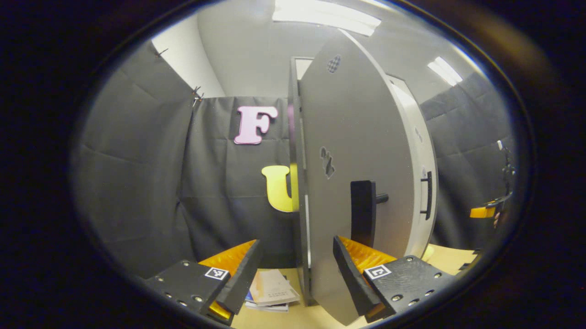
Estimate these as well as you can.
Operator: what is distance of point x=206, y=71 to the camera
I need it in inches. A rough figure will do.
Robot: 51 inches.
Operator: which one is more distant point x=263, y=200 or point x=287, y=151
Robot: Point x=287, y=151.
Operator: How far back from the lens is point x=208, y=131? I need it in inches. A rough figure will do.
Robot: 33 inches.
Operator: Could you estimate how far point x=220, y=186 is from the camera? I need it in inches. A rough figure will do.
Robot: 31 inches.
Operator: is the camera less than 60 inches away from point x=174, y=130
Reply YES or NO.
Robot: YES.
